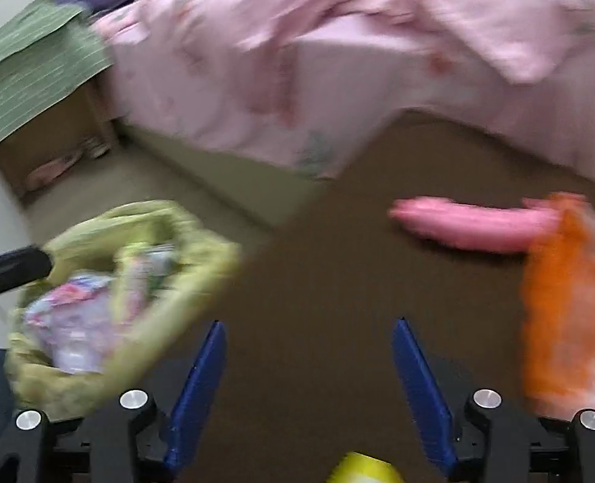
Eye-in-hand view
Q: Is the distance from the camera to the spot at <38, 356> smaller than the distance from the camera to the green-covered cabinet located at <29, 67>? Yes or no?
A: yes
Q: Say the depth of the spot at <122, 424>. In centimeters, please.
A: roughly 6.5 centimeters
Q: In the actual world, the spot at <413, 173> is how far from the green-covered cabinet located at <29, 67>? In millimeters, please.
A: roughly 1622 millimeters
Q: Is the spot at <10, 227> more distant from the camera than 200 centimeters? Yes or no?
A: no
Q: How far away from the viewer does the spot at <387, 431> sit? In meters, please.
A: roughly 0.175 meters
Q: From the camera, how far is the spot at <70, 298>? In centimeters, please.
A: roughly 31.9 centimeters
